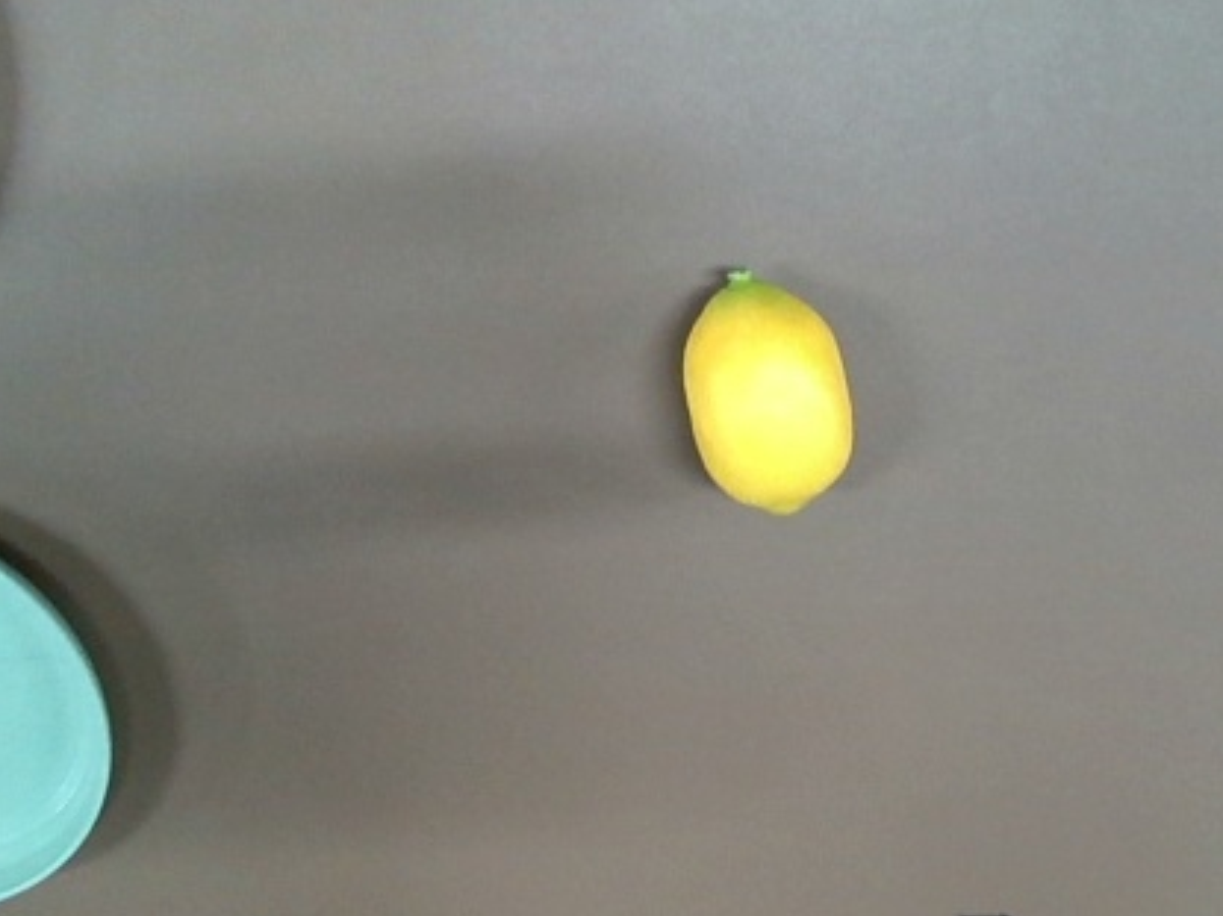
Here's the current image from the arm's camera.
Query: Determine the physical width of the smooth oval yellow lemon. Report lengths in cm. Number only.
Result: 5.6
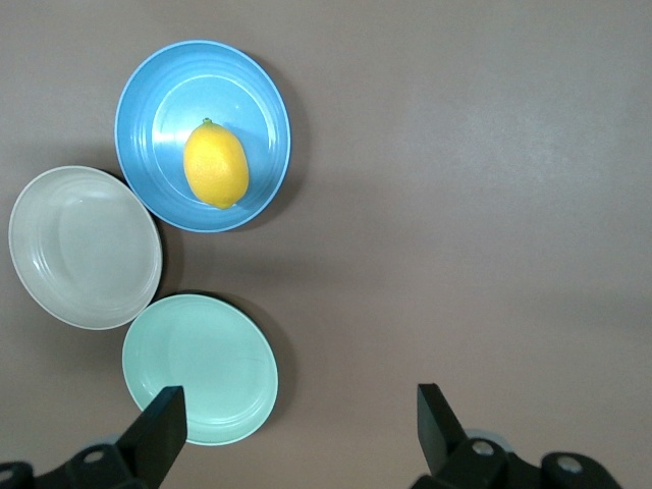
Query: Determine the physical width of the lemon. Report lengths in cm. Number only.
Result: 7.6
